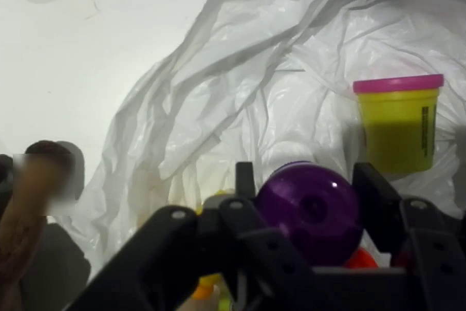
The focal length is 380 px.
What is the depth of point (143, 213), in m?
0.231
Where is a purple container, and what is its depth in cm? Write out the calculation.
Position in the image: (306, 201)
Endpoints: (274, 171), (356, 249)
Size in the image = √((356 − 274)² + (249 − 171)²) = 113 px
Real size ≈ 4.4 cm
Depth = focal length × real size / size in the image = 380 × 4.4 / 113 = 14.8 cm
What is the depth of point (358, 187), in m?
0.160
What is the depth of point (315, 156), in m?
0.258
